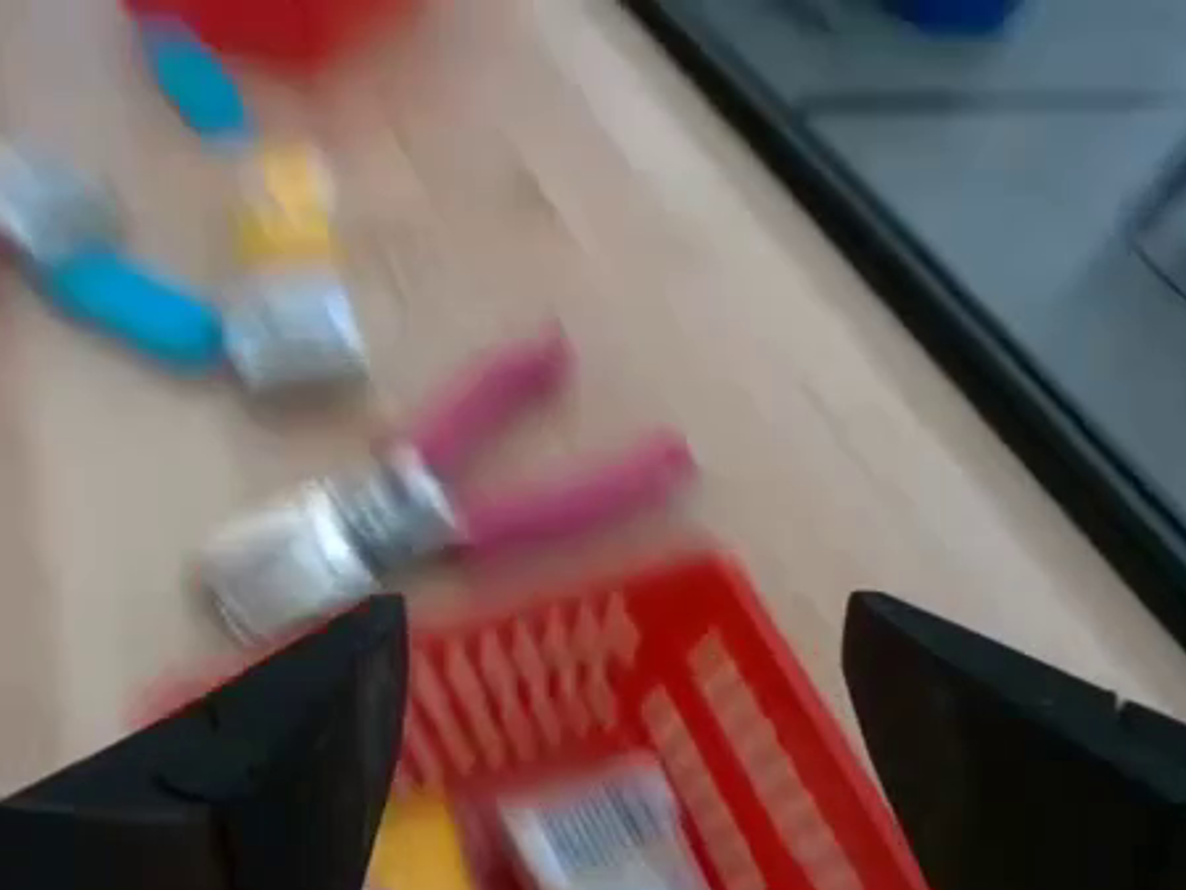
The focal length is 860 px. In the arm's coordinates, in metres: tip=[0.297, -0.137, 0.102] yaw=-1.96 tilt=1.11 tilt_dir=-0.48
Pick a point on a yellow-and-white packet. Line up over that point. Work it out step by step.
Yellow-and-white packet: pixel (593, 851)
Where the gripper would land: (523, 840)
Offset right in the image ≈ 0.014 m
Offset up in the image ≈ -0.002 m
Image right, in the arm's axes = (cos(yaw), sin(yaw)) = (cos(-1.96), sin(-1.96)) = (-0.379, -0.925)
Image up, in the arm's axes = (-sin(yaw), cos(yaw)) = (0.925, -0.379)
Move = offset right × image right + offset up × image up = 0.014 × (-0.379, -0.925) + (-0.002) × (0.925, -0.379) = (-0.007, -0.012) m
Target = tip + move = (0.297, -0.137) + (-0.007, -0.012) = (0.290, -0.149) m
Distance to move = √((-0.007)² + (-0.012)²) = 0.014 m
Lined up before moving (within 0.02 m)? 0.014 < 0.02, so yes
